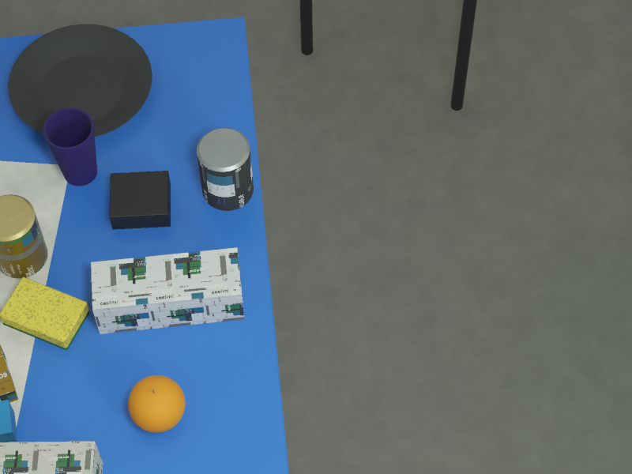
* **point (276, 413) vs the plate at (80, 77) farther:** plate at (80, 77)
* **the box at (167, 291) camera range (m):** 1.88
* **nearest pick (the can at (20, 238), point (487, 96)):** can at (20, 238)
